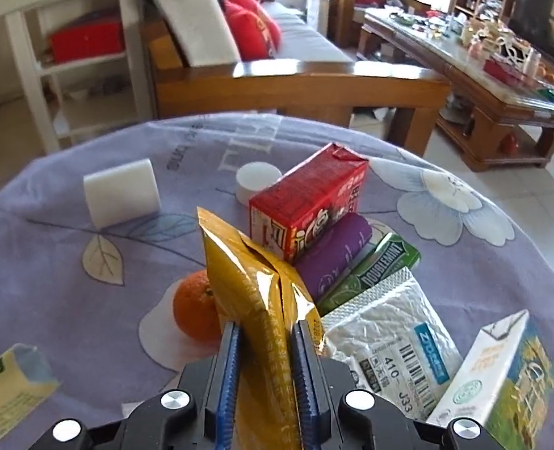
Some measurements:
The z-distance from the camera to the surface at column 72, row 445 is 0.054 m.
In this photo, of the surface at column 125, row 186 and the surface at column 324, row 54, the one closer to the camera is the surface at column 125, row 186.
When the surface at column 367, row 265 and the surface at column 461, row 152 are compared by camera distance, the farther is the surface at column 461, row 152.
The z-distance from the camera to the surface at column 91, row 131 is 1.010 m.
Measured point to point, the surface at column 72, row 445 and the surface at column 91, row 131 are 1.165 m apart.
From where the picture was taken, the surface at column 475, row 301 is about 0.212 m away.
